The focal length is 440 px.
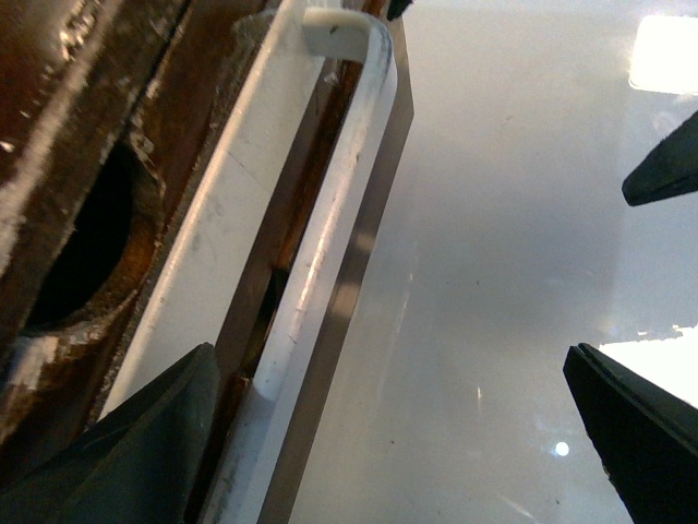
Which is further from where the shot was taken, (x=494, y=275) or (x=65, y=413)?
(x=494, y=275)

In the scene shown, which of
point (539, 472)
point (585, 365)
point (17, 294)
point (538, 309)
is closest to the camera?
point (17, 294)

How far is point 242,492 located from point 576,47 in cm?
34.3

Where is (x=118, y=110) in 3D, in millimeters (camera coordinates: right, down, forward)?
(-44, -30, 82)

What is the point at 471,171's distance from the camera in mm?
290

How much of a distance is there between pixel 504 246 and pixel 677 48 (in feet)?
0.577

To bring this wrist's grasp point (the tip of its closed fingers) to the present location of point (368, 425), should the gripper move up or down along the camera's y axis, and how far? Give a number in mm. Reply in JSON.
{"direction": "down", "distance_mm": 70}

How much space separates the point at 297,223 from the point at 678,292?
219mm

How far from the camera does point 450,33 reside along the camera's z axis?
33.1 centimetres

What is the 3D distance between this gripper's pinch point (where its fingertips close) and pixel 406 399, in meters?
0.164

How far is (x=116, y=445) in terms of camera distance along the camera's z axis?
68mm

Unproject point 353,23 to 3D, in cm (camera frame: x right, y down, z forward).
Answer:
(0.2, -6.9, 12.2)

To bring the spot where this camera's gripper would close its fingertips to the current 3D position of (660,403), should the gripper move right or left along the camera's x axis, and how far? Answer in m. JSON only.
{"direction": "right", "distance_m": 0.047}

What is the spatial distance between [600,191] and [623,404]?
0.222 m

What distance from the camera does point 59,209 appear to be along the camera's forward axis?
0.075 meters

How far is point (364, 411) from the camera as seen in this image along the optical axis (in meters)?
0.257

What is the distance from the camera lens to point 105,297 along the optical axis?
0.307ft

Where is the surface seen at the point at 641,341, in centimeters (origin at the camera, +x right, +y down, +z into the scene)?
(15.9, 4.0, 23.3)

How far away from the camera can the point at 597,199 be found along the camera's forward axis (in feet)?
0.867

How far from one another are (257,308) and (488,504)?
0.572ft

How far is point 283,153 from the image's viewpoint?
0.134 metres

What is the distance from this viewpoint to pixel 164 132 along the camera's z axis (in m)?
0.094

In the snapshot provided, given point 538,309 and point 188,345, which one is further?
point 538,309

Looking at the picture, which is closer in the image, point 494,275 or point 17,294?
point 17,294

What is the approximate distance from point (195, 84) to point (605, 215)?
249mm

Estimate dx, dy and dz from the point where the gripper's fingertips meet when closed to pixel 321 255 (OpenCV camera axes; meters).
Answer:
(-0.015, -0.024, 0.000)

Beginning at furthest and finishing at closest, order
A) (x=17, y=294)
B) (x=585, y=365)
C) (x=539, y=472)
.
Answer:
(x=539, y=472)
(x=585, y=365)
(x=17, y=294)
